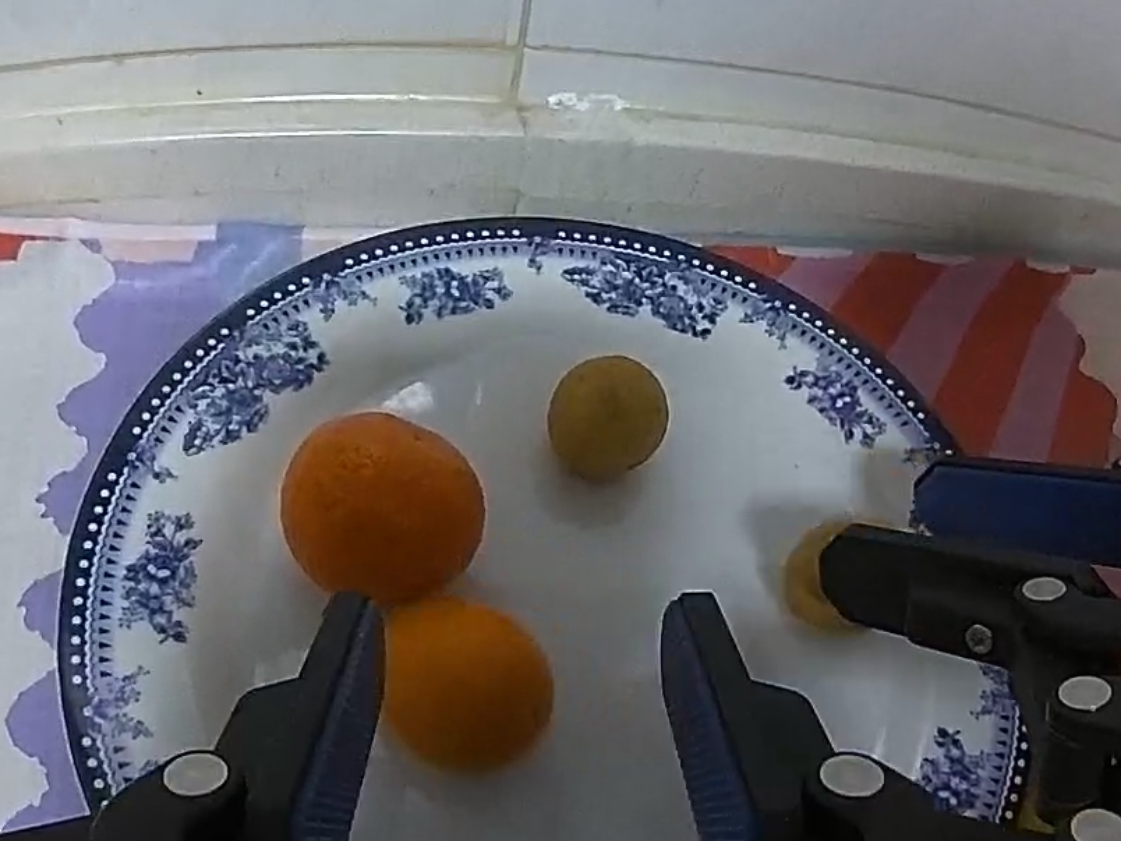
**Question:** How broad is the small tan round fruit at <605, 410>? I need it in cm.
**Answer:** 2.8 cm

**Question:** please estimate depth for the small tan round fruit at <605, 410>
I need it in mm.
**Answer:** 190 mm

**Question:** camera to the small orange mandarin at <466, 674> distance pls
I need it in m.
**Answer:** 0.146 m

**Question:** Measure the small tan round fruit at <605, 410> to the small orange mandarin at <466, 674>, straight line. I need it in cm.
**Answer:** 7.0 cm

